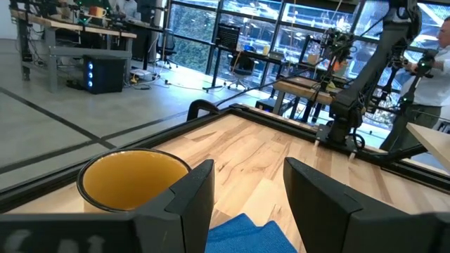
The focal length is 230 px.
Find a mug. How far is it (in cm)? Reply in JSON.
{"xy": [125, 176], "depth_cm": 27.3}
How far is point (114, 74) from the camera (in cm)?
324.9
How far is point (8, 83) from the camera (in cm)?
280.6
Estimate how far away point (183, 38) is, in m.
5.00
